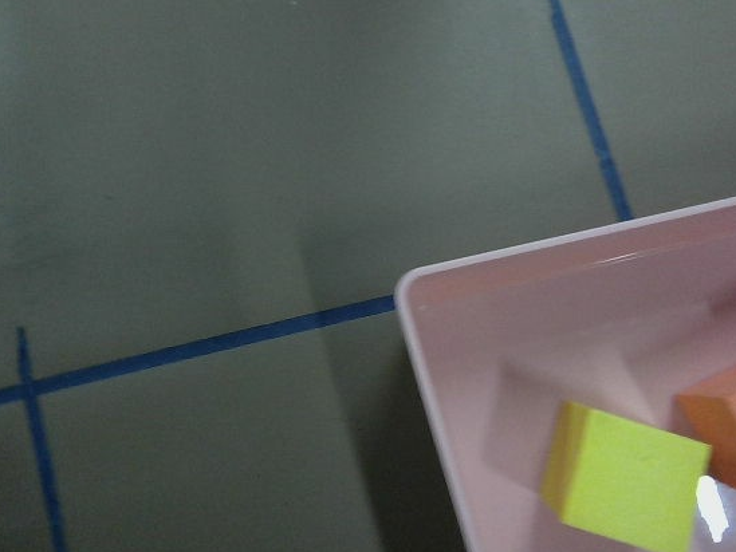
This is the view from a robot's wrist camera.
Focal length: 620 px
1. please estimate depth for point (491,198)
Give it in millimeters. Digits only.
401
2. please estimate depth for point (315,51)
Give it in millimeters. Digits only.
421
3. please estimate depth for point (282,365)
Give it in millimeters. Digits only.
400
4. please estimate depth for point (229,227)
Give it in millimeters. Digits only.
412
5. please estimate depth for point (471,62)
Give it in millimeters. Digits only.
412
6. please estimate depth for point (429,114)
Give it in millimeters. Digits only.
410
